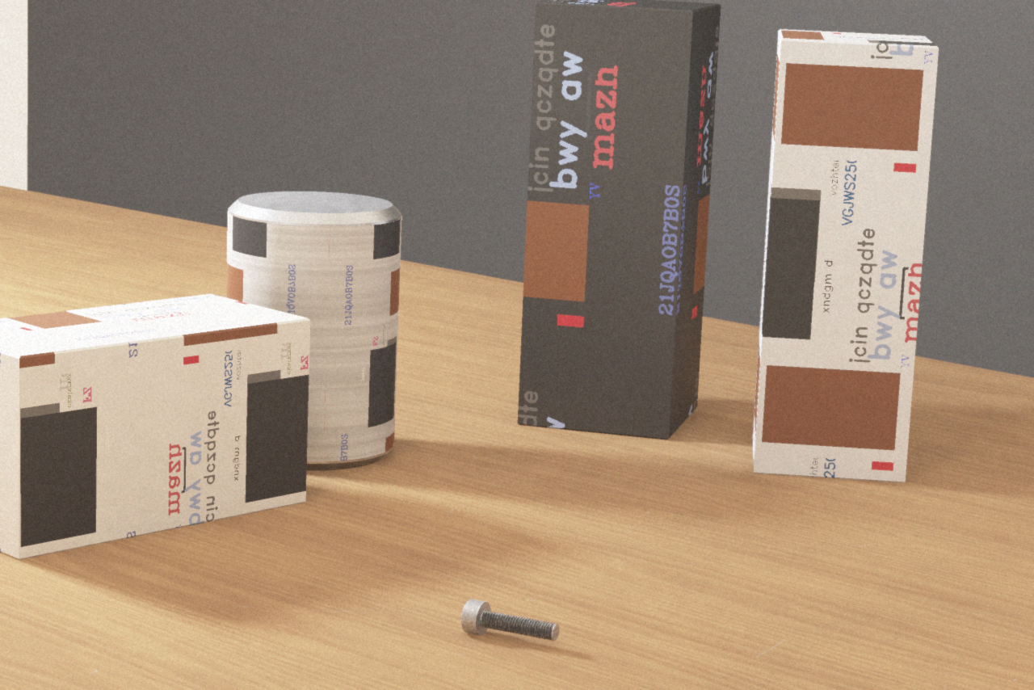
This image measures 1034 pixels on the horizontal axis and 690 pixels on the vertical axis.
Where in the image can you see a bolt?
(486, 619)

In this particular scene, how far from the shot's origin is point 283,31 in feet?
6.39

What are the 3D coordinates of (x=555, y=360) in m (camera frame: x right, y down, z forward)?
(0.018, 0.007, 1.085)

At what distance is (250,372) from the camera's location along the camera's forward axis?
914 millimetres

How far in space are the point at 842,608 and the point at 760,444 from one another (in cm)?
19.1

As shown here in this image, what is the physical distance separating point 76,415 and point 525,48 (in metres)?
0.97

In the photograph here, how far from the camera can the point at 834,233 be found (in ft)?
3.28

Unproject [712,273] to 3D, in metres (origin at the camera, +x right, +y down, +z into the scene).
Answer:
(0.141, -0.051, 1.692)

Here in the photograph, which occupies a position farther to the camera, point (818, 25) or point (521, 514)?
point (818, 25)

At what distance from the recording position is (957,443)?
109.8 cm

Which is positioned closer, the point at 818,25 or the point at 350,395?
the point at 350,395

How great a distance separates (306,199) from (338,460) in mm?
113

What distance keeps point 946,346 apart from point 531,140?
0.58 meters

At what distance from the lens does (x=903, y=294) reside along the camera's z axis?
3.290 feet

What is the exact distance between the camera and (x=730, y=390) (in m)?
1.19

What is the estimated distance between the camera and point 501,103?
1.80m

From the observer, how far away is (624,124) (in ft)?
3.47
